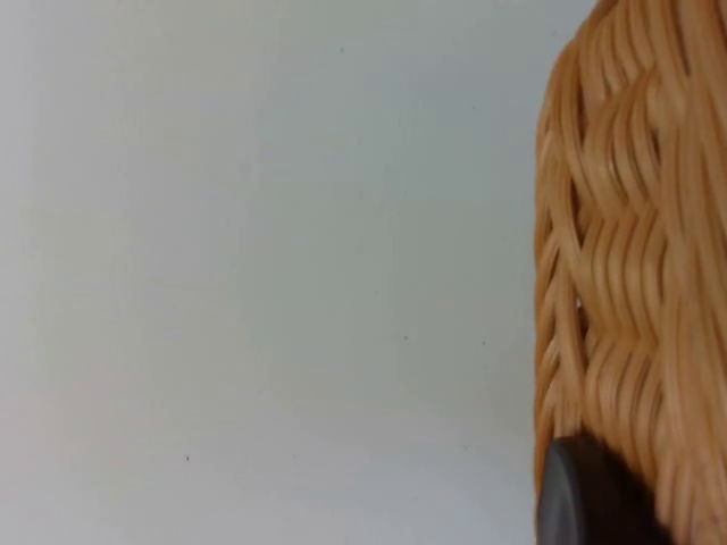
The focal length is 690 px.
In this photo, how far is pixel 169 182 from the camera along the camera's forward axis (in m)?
0.232

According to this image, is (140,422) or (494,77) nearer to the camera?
(140,422)

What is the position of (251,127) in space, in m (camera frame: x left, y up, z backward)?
(0.040, 0.054, -0.240)

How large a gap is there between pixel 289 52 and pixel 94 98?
6.6 centimetres

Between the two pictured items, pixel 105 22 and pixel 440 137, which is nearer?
pixel 105 22

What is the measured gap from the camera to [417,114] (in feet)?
0.851

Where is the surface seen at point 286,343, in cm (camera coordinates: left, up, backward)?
(2.9, -2.1, -24.6)

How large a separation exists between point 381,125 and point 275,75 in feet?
0.136

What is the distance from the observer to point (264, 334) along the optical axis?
0.243 metres

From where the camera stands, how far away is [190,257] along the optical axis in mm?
235

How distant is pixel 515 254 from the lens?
273 millimetres

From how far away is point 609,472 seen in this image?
10.0 cm

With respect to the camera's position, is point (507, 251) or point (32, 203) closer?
point (32, 203)

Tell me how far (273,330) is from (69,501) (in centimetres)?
8.4

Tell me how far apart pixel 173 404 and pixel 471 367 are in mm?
111

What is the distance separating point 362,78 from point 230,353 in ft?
0.357

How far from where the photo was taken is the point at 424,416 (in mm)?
263

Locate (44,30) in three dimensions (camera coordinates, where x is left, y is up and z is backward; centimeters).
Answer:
(10.1, 8.0, -22.0)

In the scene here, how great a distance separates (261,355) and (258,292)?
2.2 centimetres

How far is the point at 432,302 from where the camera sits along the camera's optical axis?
0.263 m

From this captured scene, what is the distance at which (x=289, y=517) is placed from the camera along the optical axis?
247mm
